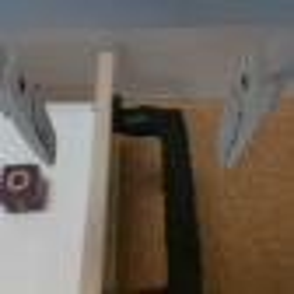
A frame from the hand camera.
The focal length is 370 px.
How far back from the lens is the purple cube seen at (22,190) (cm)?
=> about 34.4 cm
